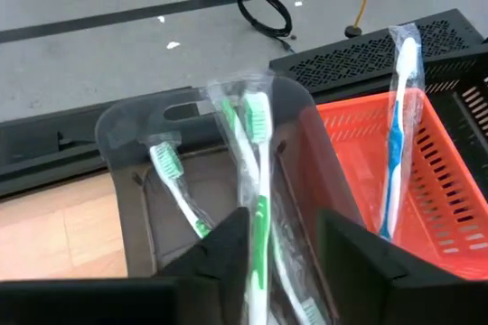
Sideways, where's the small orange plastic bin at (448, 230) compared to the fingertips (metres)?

For the small orange plastic bin at (448, 230): 0.15 m to the right.

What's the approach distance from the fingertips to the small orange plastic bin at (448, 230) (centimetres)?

11 cm in the pointing direction.

